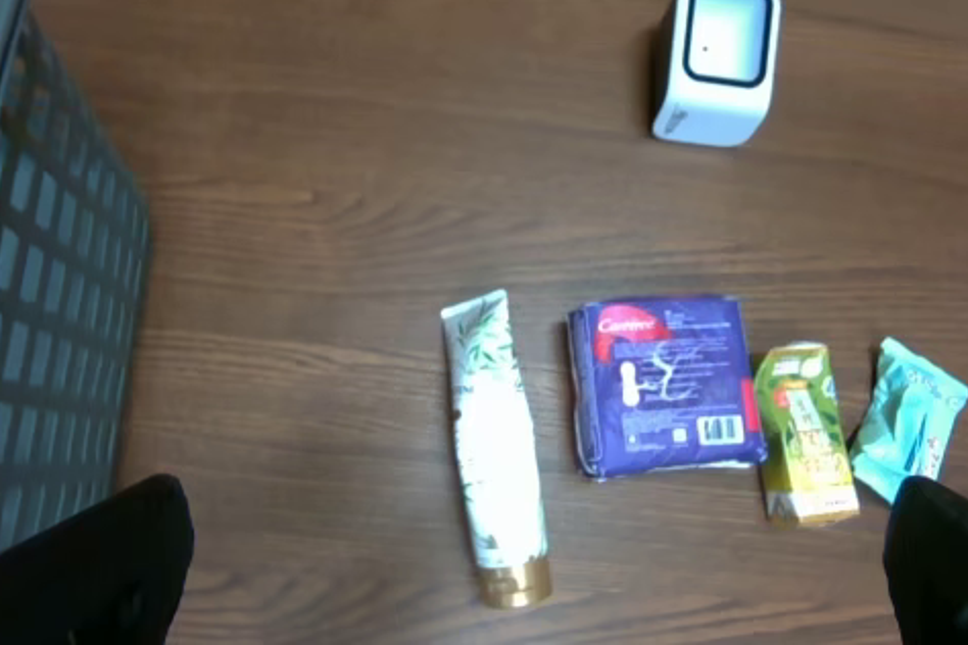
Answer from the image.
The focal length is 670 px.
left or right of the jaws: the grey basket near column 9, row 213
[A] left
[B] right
A
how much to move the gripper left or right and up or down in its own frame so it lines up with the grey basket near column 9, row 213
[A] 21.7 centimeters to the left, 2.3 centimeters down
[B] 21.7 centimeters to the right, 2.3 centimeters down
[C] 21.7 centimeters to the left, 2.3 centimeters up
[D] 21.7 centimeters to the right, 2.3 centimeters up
A
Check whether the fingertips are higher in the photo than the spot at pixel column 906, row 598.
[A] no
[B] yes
B
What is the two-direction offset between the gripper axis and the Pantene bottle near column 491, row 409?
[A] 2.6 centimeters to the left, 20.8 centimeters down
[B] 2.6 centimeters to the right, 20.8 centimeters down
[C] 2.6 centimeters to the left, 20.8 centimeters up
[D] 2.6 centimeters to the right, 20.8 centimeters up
A
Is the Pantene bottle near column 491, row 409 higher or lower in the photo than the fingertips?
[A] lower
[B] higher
B
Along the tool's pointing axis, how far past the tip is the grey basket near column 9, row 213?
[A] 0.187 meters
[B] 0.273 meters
A
